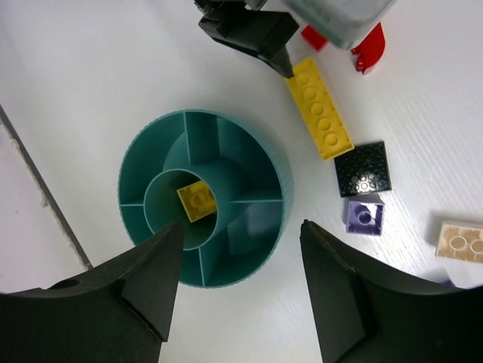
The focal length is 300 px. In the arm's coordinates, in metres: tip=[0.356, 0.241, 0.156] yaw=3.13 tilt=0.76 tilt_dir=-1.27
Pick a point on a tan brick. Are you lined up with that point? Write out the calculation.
Tan brick: at (462, 242)
Spot straight below the gripper: (271, 199)
Error right in the image: about 0.158 m
Error up in the image: about -0.045 m
Image right, in the arm's axes = (cos(yaw), sin(yaw)) = (cos(3.13), sin(3.13)) = (-1.000, 0.012)
Image up, in the arm's axes = (-sin(yaw), cos(yaw)) = (-0.012, -1.000)
Move = error right * image right + error up * image up = 0.158 * (-1.000, 0.012) + (-0.045) * (-0.012, -1.000) = (-0.157, 0.047) m
Goal = tip + move = (0.356, 0.241) + (-0.157, 0.047) = (0.199, 0.288) m
Length of the move = sqrt((-0.157)^2 + 0.047^2) = 0.164 m
Lined up (within 0.02 m)? 0.164 >= 0.02, so no
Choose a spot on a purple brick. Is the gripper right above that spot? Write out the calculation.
Purple brick: at (364, 215)
Spot straight below the gripper: (271, 199)
Error right in the image: about 0.075 m
Error up in the image: about -0.026 m
Image right, in the arm's axes = (cos(yaw), sin(yaw)) = (cos(3.13), sin(3.13)) = (-1.000, 0.012)
Image up, in the arm's axes = (-sin(yaw), cos(yaw)) = (-0.012, -1.000)
Move = error right * image right + error up * image up = 0.075 * (-1.000, 0.012) + (-0.026) * (-0.012, -1.000) = (-0.075, 0.027) m
Goal = tip + move = (0.356, 0.241) + (-0.075, 0.027) = (0.281, 0.268) m
Length of the move = sqrt((-0.075)^2 + 0.027^2) = 0.080 m
Lined up (within 0.02 m)? 0.080 >= 0.02, so no
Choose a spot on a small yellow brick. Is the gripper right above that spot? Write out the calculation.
Small yellow brick: at (198, 201)
Spot straight below the gripper: (271, 199)
Error right in the image: about -0.072 m
Error up in the image: about -0.010 m
Image right, in the arm's axes = (cos(yaw), sin(yaw)) = (cos(3.13), sin(3.13)) = (-1.000, 0.012)
Image up, in the arm's axes = (-sin(yaw), cos(yaw)) = (-0.012, -1.000)
Move = error right * image right + error up * image up = -0.072 * (-1.000, 0.012) + (-0.010) * (-0.012, -1.000) = (0.072, 0.009) m
Goal = tip + move = (0.356, 0.241) + (0.072, 0.009) = (0.428, 0.250) m
Length of the move = sqrt(0.072^2 + 0.009^2) = 0.073 m
Lined up (within 0.02 m)? 0.073 >= 0.02, so no
